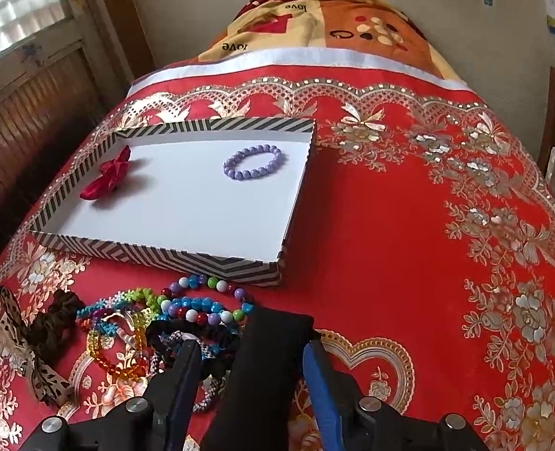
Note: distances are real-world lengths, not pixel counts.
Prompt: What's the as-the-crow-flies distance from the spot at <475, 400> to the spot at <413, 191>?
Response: The distance separating the spot at <475, 400> and the spot at <413, 191> is roughly 0.223 m.

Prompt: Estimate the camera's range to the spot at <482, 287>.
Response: The distance from the camera to the spot at <482, 287> is 0.218 m.

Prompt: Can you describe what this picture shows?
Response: A gripper hovers over a pile of beaded bracelets and hair accessories on a red floral cloth, near a white box with a striped rim that holds a purple bracelet and a dark red bow.

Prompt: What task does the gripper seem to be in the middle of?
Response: It seems to be sorting bracelets and hair accessories into a shallow box.

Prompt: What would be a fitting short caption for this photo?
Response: Sorting bracelets and hair accessories

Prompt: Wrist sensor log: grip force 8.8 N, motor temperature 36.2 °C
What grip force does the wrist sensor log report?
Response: 8.8 N

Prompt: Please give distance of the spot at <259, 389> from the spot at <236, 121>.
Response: The straight-line distance between the spot at <259, 389> and the spot at <236, 121> is 0.332 m.

